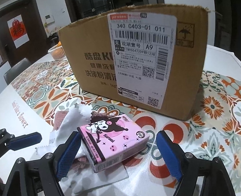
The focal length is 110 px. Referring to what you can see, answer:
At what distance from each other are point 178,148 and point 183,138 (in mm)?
66

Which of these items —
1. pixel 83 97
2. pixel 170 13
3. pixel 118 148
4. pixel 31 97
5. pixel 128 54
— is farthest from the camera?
pixel 31 97

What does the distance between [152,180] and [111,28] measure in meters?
0.180

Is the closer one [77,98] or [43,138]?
[43,138]

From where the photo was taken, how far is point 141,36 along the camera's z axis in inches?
4.00

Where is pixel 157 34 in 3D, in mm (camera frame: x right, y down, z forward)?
(35, -60, 91)

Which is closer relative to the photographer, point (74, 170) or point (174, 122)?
point (74, 170)

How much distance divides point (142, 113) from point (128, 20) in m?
0.136

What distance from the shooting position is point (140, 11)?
0.082m

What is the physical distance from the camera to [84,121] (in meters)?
0.130

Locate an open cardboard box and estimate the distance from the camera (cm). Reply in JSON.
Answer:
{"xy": [135, 57], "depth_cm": 12.3}

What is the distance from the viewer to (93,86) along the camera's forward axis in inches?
8.48

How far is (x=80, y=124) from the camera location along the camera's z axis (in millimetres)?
128

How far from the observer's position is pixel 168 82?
123 mm

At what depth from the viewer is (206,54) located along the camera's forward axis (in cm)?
30.9

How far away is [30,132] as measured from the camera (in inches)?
7.41

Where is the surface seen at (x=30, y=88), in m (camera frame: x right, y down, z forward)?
(-0.380, -0.045, 0.369)

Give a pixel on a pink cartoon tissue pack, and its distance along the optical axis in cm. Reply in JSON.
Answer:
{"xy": [115, 140], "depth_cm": 11.1}

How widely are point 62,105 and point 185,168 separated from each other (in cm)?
25.2

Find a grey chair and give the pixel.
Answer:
(17, 70)
